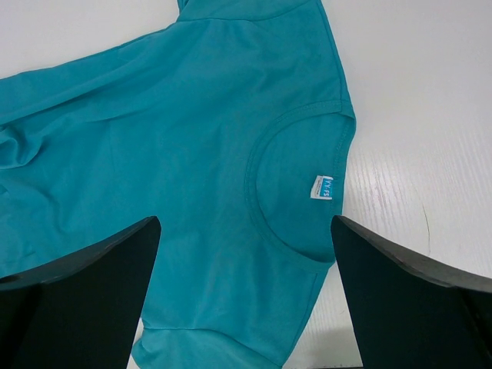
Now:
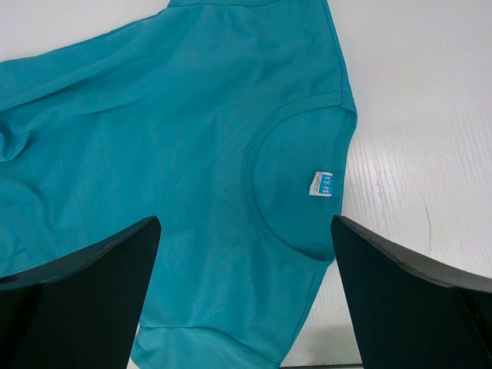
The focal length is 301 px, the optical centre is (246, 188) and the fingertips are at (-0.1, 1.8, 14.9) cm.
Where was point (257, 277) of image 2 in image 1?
[259, 279]
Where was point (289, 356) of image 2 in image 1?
[291, 358]
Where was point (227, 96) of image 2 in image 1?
[232, 104]
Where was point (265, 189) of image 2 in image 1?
[268, 193]
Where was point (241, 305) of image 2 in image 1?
[244, 307]
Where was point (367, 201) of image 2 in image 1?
[366, 204]
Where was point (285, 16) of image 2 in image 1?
[287, 29]
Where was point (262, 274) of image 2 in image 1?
[264, 276]
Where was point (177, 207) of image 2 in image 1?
[182, 210]
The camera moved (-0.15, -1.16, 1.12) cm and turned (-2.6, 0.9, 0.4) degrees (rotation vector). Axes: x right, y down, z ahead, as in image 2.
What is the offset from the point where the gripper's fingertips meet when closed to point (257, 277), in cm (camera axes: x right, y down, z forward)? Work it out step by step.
In image 1: (259, 279)
Lens distortion: small
With the camera's turn undone = (259, 279) rotated by (2.6, -0.9, -0.4) degrees = (255, 264)
Disparity in y = 264 - 277 = -13 px
Pixels from centre = 264 - 188 = 76 px
Depth = (focal length · move down - pixels from centre · move ahead) / disparity = (301 · (-1.16) - 76 · 1.12) / (-13) = (-349.16 - 85.12) / (-13) = -434.28 / (-13) = 33.4 cm
Right of the camera = (x - centre x) · depth / focal length = (257 - 246) · 33.4 / 301 = 1.2 cm
Down from the camera = (y - centre y) · depth / focal length = (277 - 188) · 33.4 / 301 = 9.9 cm
Offset = (right, down, depth) - fingertips = (1.2, 9.9, 33.4) - (-0.1, 1.8, 14.9) = (1.3, 8.1, 18.5) cm
Would the fingertips close on that exact spot? no
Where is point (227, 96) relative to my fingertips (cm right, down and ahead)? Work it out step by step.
In image 1: (232, 104)
Lens distortion: small
With the camera's turn undone = (232, 104) rotated by (2.6, -0.9, -0.4) degrees = (226, 89)
Disparity in y = 89 - 96 = -7 px, too small to triangulate
Estimated depth ≈ 33.8 cm
Right of the camera = (x - centre x) · depth / focal length = (227 - 246) · 33.8 / 301 = -2.1 cm
Down from the camera = (y - centre y) · depth / focal length = (96 - 188) · 33.8 / 301 = -10.3 cm
Offset = (right, down, depth) - fingertips = (-2.1, -10.3, 33.8) - (-0.1, 1.8, 14.9) = (-2.0, -12.1, 18.9) cm
Would the fingertips close on that exact spot? no
